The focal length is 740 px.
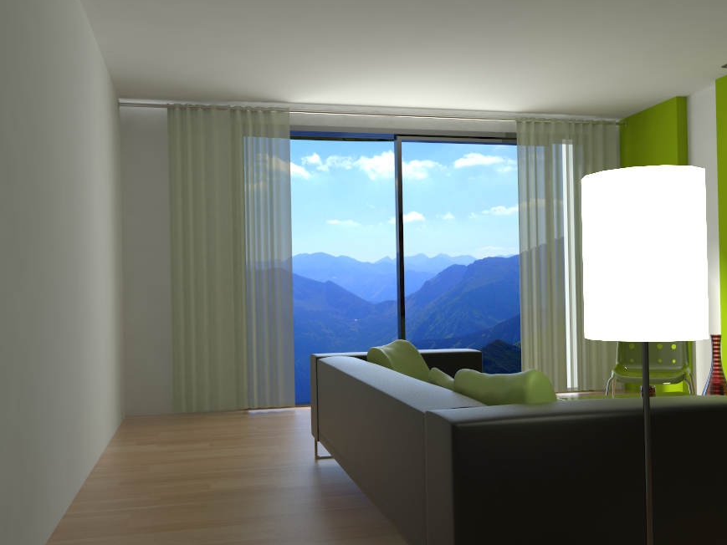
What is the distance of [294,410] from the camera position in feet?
20.6

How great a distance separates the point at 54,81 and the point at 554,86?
4021 mm

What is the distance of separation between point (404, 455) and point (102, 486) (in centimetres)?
213

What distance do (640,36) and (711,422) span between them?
352 centimetres

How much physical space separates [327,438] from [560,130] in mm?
4334

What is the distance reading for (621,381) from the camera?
15.6 feet

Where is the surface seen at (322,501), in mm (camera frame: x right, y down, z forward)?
(-193, 1078, 3470)

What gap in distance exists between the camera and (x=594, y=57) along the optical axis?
531 centimetres

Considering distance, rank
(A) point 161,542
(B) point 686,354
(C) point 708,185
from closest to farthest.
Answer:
(A) point 161,542, (B) point 686,354, (C) point 708,185

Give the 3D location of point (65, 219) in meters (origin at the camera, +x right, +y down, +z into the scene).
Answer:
(-1.42, -0.25, 3.57)

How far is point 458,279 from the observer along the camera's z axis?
1300cm

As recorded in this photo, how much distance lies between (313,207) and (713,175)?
7748 mm

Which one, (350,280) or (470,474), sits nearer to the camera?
(470,474)

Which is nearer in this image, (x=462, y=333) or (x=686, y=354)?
(x=686, y=354)

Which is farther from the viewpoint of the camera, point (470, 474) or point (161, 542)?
point (161, 542)

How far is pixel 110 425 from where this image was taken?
517 centimetres

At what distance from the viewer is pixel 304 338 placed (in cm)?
1275

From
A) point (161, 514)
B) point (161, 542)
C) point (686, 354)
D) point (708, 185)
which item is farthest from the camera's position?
point (708, 185)

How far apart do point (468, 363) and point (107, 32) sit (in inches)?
119

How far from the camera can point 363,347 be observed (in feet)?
42.5

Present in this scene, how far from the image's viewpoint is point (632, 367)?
5094mm

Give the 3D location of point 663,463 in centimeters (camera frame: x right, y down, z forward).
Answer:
(84, 54, 206)

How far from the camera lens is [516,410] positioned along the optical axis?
6.76 feet
